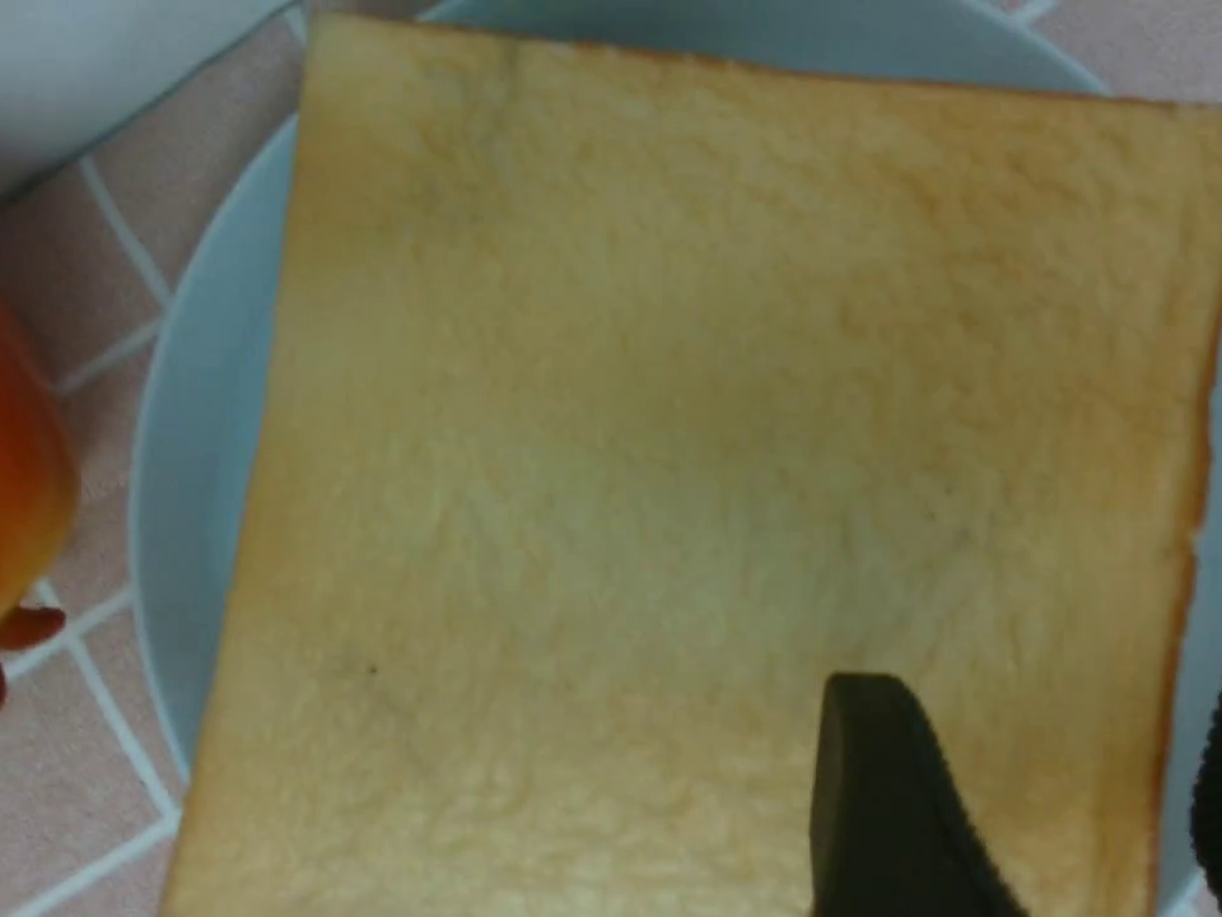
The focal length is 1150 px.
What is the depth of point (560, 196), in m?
0.172
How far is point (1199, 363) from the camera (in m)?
0.161
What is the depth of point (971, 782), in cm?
15.8
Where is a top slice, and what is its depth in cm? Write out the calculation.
Pixel: (684, 447)
Endpoints: (255, 467), (1192, 561)
Size in pixels = sqrt((1192 - 255)^2 + (561 - 467)^2) = 942 px
Actual size: about 13.4 cm
Depth = focal length * actual size / size in pixels = 1150 * 13.4 / 942 = 16.4 cm
